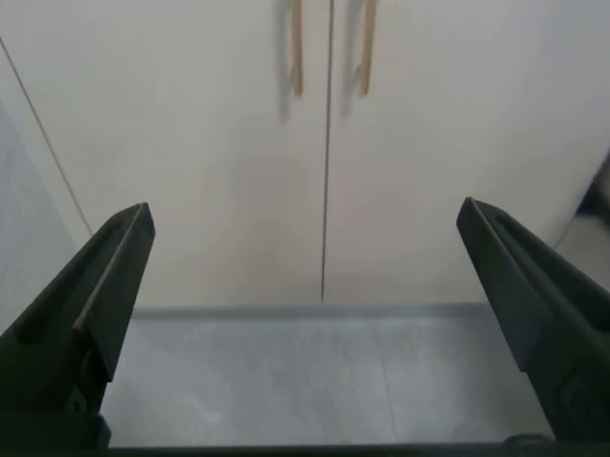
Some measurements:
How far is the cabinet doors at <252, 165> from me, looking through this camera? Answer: 23.8 inches
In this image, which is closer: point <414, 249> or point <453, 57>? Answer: Point <453, 57>
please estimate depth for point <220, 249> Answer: 28.2 inches
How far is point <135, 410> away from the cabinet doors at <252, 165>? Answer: 21.1 inches
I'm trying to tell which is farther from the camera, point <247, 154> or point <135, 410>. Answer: Point <135, 410>
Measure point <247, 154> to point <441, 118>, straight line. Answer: 10.6 inches
